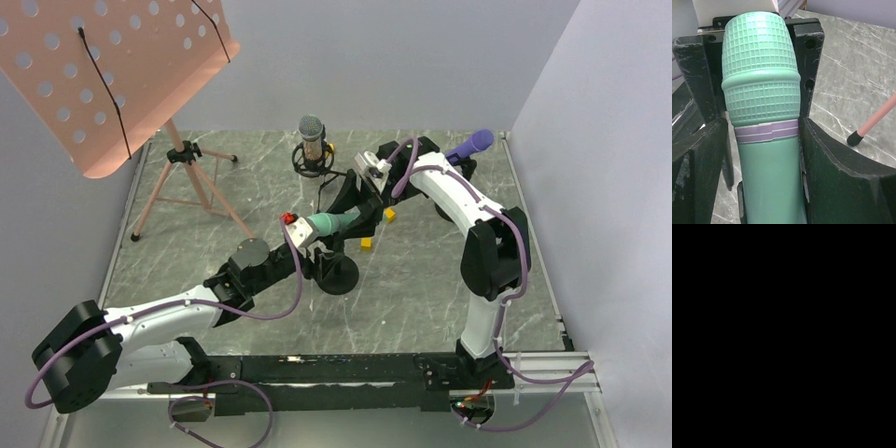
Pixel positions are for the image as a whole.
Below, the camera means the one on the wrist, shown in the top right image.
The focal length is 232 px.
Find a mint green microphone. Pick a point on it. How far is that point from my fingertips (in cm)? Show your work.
Where the fingertips would meet: at (762, 124), depth ≈ 14.9 cm
Mint green microphone: at (762, 102), depth ≈ 12.5 cm
Ahead = object depth − fingertip depth = 12.5 − 14.9 = -2.4 cm
Right of the fingertips ≈ 0.1 cm
Down from the fingertips ≈ -1.5 cm
Distance = √(ahead² + right² + down²) = √((-2.4)² + 0.1² + (-1.5)²) = 2.8 cm
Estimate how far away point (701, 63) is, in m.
0.15
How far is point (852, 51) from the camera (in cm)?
56.6
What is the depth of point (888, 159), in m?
0.39
